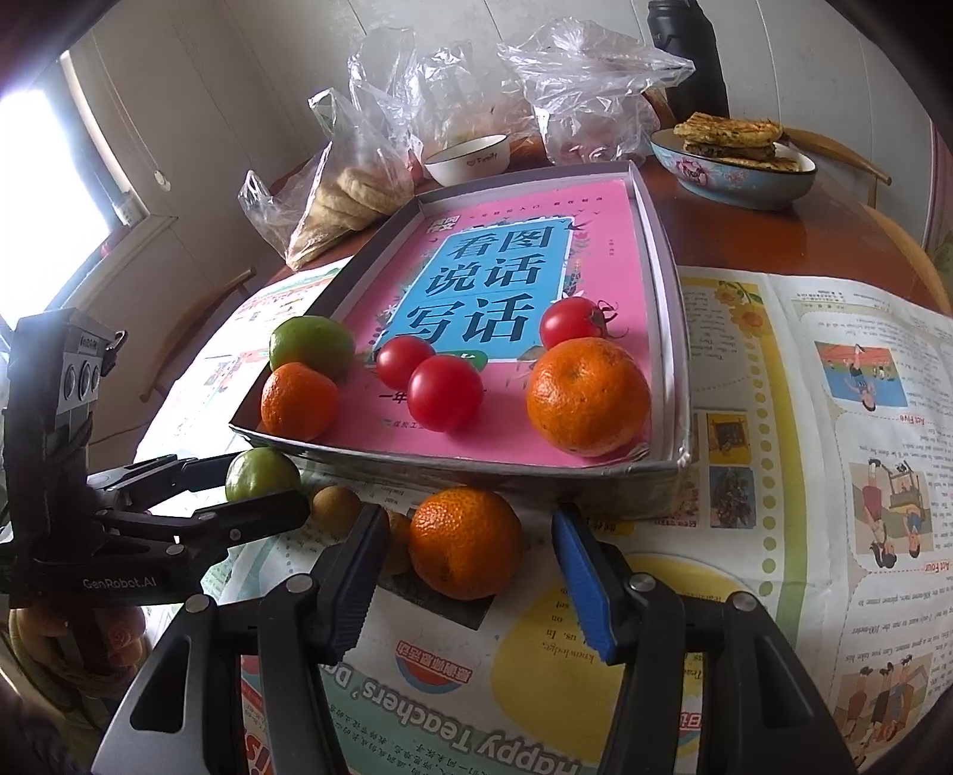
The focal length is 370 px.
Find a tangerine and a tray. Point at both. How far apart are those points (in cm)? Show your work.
Tangerine: pixel (587, 394), depth ≈ 10.7 cm
Tray: pixel (468, 267), depth ≈ 24.9 cm
Offset in the image plane ≈ 10.7 cm
Depth offset = 24.9 − 10.7 = 14.2 cm
Straight-line distance = √(offset in the image plane² + depth offset²) = √(10.7² + 14.2²) = 17.8 cm
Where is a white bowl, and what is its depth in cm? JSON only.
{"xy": [481, 157], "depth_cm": 35.3}
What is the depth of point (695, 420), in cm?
13.5
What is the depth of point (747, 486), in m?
0.11
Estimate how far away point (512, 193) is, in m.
0.31
